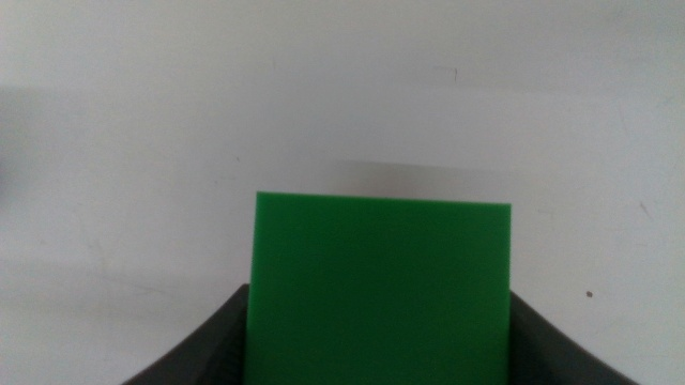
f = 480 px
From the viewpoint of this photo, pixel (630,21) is 28.9cm away.
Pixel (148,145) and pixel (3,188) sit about 9.4cm from each other.
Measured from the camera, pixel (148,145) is 29.7cm away.
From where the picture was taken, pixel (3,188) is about 29.9cm away.
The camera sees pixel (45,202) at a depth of 29.7cm.
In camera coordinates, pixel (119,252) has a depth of 29.1cm.
